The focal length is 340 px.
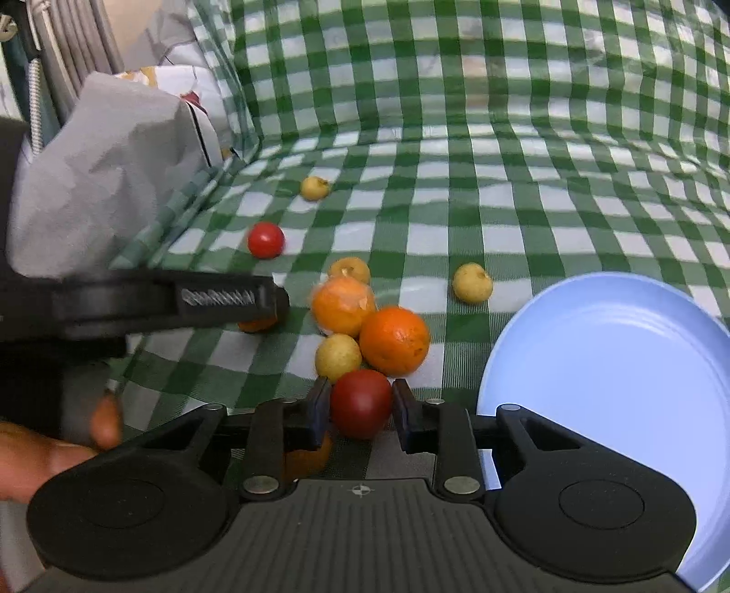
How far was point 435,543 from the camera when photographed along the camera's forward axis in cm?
4.1

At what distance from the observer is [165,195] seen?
35.7 centimetres

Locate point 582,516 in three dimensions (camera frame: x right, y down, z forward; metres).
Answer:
(0.037, 0.037, 0.039)

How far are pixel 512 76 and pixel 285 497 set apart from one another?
1.855 feet

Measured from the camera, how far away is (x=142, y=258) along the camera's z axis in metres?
0.32

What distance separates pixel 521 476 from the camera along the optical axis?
5.4cm

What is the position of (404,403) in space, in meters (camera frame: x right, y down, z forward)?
(0.012, 0.034, 0.105)

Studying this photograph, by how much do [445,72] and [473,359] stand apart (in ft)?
1.44

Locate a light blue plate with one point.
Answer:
(615, 365)

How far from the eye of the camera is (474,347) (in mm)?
227

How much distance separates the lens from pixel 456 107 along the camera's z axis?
1.470ft

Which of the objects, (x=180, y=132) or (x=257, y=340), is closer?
(x=257, y=340)

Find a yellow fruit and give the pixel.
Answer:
(337, 357)

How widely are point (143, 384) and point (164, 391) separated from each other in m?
0.03

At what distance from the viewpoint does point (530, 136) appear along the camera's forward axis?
0.44 m

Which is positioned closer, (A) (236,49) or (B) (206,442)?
(B) (206,442)

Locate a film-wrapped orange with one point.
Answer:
(342, 306)

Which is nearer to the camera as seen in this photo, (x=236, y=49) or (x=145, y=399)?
(x=145, y=399)

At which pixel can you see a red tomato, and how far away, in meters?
[361,404], 0.122 meters

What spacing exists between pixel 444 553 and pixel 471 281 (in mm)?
221

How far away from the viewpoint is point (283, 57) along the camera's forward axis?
427 millimetres
